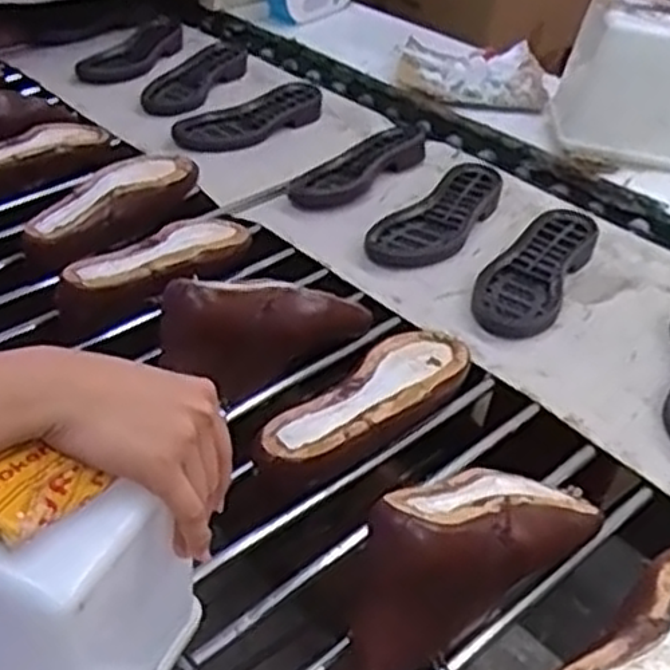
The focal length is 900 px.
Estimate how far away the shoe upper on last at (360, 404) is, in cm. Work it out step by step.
Edge pixels: (262, 483), (461, 342)
Physical size ≈ 21.0 cm
Size in the image = √((461 - 262)² + (483 - 342)²) = 244 px
Distance = focal length × physical size / size in the image = 900 × 21.0 / 244 = 77.5 cm
